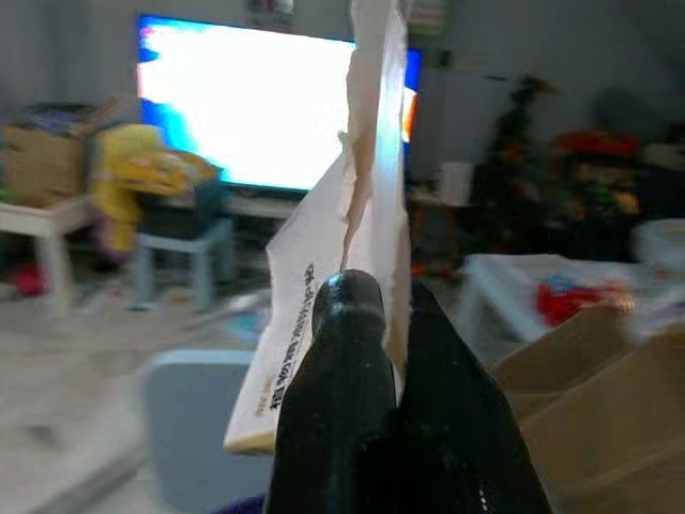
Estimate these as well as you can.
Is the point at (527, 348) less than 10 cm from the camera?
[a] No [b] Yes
a
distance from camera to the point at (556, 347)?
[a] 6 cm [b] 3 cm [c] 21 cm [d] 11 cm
c
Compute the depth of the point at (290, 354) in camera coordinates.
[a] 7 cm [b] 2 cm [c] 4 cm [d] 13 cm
d
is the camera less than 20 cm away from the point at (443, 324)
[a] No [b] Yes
b
